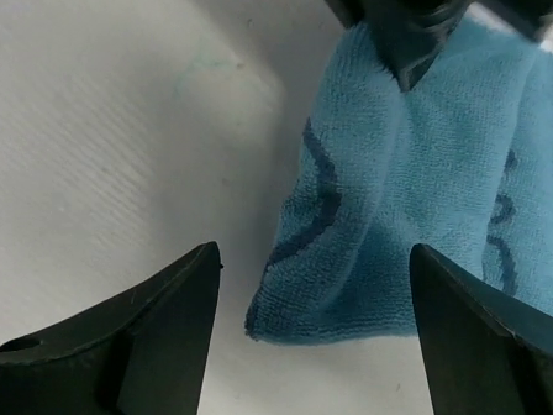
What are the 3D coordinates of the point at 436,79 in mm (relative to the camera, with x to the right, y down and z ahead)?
(58, -47, 171)

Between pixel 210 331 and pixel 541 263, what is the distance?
0.454 feet

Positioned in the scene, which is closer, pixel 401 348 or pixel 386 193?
pixel 386 193

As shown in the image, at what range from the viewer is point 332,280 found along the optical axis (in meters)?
0.157

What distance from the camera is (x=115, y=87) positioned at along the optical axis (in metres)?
0.177

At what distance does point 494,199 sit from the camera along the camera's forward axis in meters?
0.176

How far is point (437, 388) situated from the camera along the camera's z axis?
113 mm

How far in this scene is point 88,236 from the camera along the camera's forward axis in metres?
0.189

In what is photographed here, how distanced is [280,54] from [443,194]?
7.9 centimetres

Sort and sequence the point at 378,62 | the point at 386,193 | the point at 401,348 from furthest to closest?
the point at 401,348 > the point at 386,193 > the point at 378,62

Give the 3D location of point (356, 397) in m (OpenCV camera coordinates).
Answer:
(0.036, 0.086, 0.220)

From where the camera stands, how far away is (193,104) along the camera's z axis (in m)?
0.181

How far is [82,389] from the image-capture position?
65 mm

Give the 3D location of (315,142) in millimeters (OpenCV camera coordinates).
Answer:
(12, -20, 152)

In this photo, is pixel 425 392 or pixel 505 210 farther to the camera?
pixel 425 392

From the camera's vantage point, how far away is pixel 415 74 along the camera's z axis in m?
0.157

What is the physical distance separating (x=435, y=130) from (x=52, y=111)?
0.136m

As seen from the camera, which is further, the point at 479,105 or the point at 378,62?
the point at 479,105

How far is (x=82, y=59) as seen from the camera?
174 mm

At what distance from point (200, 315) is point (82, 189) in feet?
0.282

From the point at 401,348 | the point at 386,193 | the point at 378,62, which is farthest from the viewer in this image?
the point at 401,348

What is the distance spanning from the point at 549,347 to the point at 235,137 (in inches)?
5.44

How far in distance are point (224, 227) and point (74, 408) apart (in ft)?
0.432
